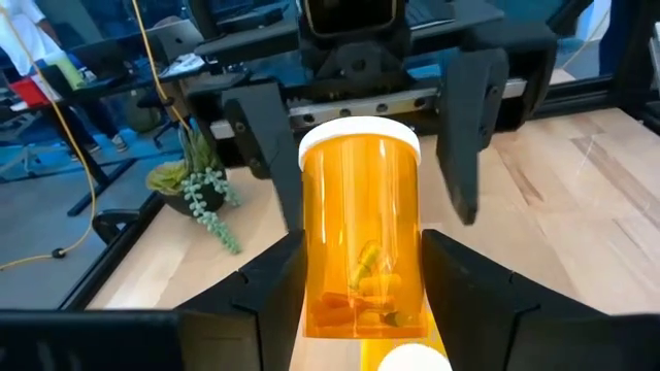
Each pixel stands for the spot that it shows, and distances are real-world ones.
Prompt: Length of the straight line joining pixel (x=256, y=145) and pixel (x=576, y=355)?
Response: 16.3 centimeters.

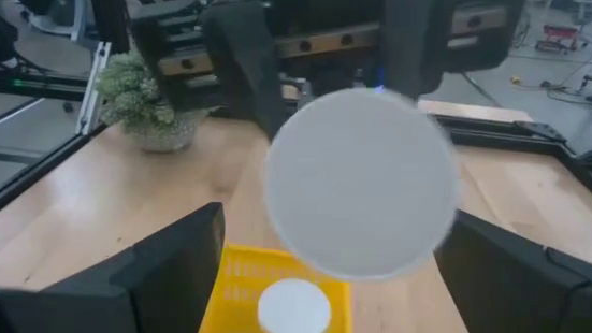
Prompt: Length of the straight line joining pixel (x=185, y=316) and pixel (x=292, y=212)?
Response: 3.5 centimeters.

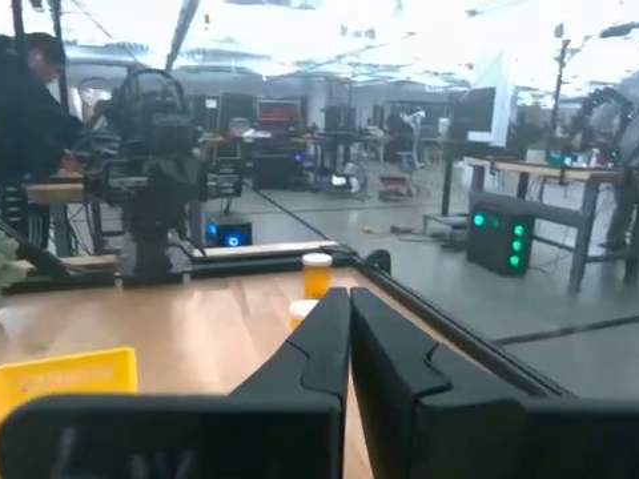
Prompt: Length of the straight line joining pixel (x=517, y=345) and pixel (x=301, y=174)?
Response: 317.7 centimeters.

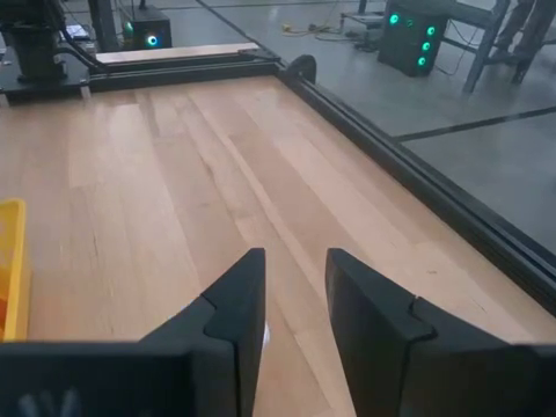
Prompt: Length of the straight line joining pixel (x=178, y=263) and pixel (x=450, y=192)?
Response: 26.9 centimeters.

